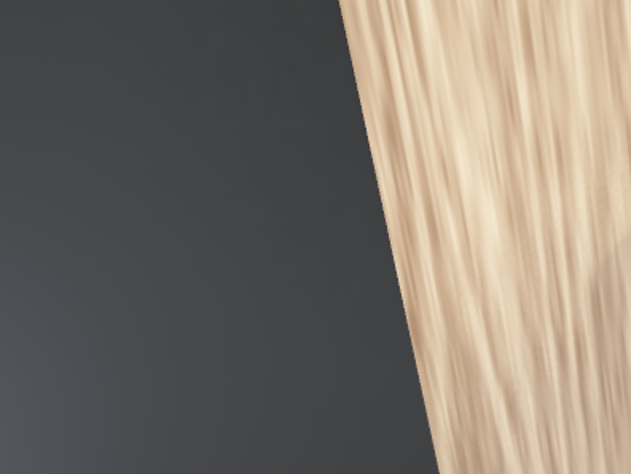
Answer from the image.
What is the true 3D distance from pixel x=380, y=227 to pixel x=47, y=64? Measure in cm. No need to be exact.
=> about 7 cm
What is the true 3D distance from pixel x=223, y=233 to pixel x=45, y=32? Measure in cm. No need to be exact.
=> about 5 cm
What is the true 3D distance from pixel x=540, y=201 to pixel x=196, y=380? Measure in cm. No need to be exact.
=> about 8 cm
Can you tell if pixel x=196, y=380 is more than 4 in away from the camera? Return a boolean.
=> true
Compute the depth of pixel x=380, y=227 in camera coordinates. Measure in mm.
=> about 170 mm
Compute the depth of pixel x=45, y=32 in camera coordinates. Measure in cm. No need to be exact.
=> about 16 cm
